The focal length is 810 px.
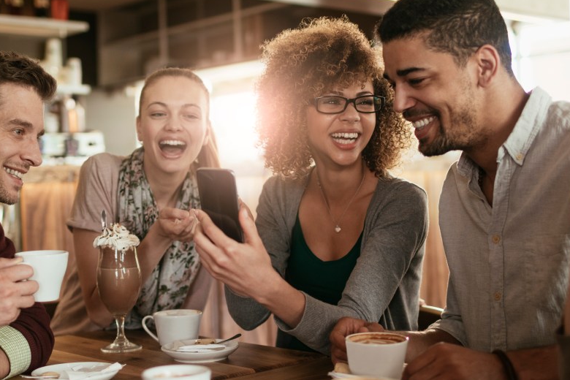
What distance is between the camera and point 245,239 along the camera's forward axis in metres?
1.76

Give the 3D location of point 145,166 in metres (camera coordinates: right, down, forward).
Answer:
(-0.45, -0.07, 2.56)

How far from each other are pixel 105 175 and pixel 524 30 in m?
4.29

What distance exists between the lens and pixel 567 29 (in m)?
7.32

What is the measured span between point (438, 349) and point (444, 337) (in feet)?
1.54

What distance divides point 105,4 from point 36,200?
5.72m

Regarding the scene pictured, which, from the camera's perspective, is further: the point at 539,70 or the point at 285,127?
the point at 539,70

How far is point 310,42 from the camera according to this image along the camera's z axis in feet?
7.73

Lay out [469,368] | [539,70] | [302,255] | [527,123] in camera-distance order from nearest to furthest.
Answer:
[469,368] < [527,123] < [302,255] < [539,70]

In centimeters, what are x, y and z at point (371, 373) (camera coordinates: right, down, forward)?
(14, 30, 134)

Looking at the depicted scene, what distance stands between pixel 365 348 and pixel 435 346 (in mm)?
132

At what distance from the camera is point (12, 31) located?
5740 mm

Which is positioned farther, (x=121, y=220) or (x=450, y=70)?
(x=121, y=220)

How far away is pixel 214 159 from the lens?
2712 millimetres

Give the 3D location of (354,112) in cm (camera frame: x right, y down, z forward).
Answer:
(19, -21, 221)

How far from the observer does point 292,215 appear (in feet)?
7.46

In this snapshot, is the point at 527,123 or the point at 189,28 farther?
the point at 189,28

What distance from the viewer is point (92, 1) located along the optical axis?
8218mm

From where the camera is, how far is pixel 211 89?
8192 millimetres

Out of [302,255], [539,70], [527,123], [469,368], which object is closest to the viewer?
[469,368]

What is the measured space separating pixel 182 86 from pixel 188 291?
0.64 m

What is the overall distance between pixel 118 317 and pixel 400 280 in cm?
71

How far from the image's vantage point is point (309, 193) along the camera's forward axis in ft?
7.62
